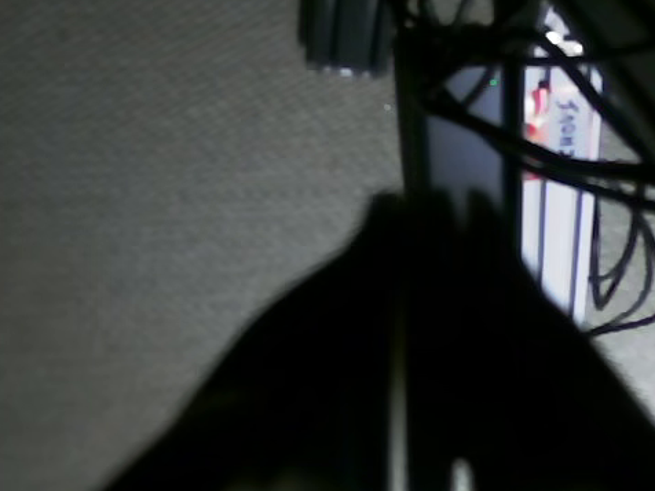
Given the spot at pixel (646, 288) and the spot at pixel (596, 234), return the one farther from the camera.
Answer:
spot at pixel (646, 288)
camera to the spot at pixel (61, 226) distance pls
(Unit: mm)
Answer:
722
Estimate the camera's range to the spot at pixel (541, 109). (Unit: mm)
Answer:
556
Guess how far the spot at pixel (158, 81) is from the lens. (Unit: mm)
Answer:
640
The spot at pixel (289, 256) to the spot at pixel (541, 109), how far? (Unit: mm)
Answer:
281
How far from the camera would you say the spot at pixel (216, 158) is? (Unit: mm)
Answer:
673
